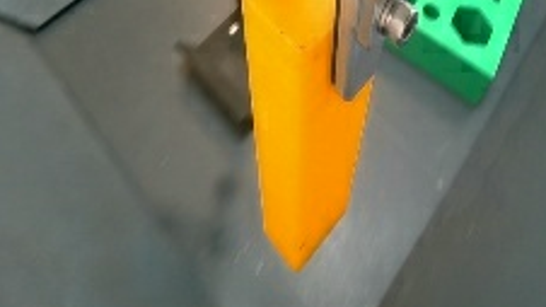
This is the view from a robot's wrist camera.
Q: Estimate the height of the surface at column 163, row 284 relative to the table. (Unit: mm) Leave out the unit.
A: 36
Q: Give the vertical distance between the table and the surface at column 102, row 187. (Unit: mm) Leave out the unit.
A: 33
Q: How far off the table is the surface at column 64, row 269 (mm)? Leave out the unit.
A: 82
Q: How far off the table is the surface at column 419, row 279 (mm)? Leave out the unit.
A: 28
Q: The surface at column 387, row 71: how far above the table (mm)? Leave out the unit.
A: 0
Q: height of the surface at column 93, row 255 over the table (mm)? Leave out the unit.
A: 64
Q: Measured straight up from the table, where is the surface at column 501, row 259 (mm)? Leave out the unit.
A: 77
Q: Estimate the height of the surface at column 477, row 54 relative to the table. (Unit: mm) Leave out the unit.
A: 50
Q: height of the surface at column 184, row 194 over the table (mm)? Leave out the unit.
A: 0
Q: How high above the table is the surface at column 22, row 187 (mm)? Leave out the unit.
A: 79
